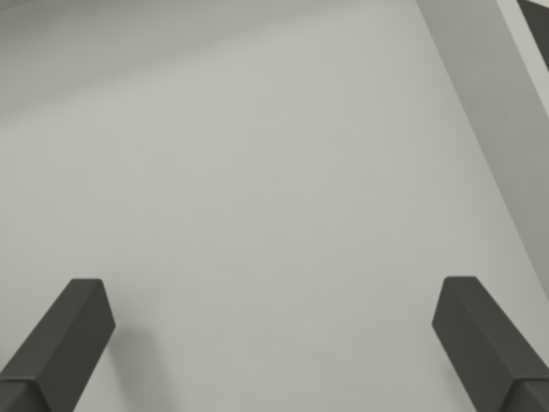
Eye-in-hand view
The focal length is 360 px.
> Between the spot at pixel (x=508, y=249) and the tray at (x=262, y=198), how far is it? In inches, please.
~3.8 in.
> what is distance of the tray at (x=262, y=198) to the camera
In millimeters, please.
~129 mm.
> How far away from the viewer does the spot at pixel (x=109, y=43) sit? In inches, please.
~5.0 in.
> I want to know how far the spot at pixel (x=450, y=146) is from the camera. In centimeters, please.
~14.0 cm.
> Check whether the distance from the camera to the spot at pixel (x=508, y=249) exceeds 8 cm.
Yep.
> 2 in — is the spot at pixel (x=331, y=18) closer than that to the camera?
Nope.
